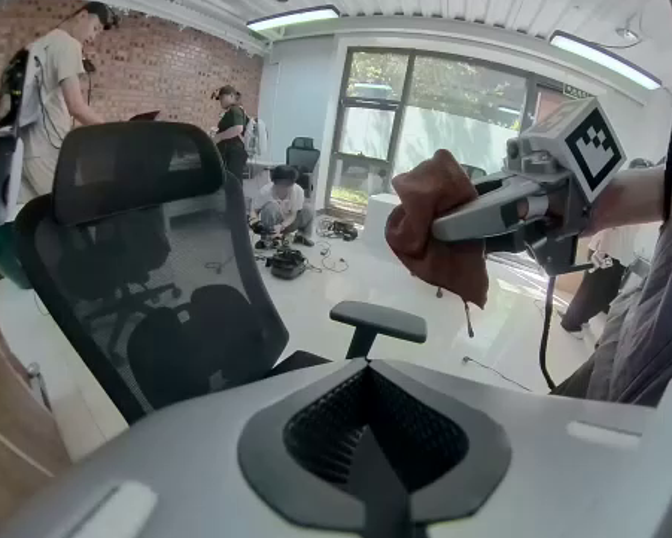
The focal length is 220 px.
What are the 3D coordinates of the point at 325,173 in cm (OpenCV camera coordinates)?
(-18.1, -144.1, 323.4)

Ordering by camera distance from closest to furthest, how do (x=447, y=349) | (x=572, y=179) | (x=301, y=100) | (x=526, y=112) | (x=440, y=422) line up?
(x=440, y=422)
(x=572, y=179)
(x=447, y=349)
(x=526, y=112)
(x=301, y=100)

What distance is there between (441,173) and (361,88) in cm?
356.2

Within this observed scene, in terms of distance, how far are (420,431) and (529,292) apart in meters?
2.910

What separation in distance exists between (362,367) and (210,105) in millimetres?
3788

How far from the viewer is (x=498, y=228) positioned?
0.518 feet

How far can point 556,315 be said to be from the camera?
5.354 feet

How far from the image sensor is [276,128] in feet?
10.348

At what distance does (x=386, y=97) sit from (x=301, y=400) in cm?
358.3

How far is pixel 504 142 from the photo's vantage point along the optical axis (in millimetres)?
2150

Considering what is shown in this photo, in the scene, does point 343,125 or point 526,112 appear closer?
point 526,112

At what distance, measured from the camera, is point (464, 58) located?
194.0 centimetres

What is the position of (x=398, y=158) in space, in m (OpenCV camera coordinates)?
(0.857, -1.557, 2.849)

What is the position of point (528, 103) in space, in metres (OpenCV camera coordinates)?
(2.434, -2.132, 1.810)

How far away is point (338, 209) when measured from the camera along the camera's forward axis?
343.7 centimetres

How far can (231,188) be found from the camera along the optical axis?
1.863ft

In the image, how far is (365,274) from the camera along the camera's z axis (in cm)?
207.6

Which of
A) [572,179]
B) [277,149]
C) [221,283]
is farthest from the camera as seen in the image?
[277,149]

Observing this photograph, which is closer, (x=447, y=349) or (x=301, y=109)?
(x=447, y=349)

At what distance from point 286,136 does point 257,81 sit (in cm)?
119.4

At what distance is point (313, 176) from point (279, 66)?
2.036m

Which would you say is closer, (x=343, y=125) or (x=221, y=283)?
(x=221, y=283)

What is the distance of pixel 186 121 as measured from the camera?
7.699ft
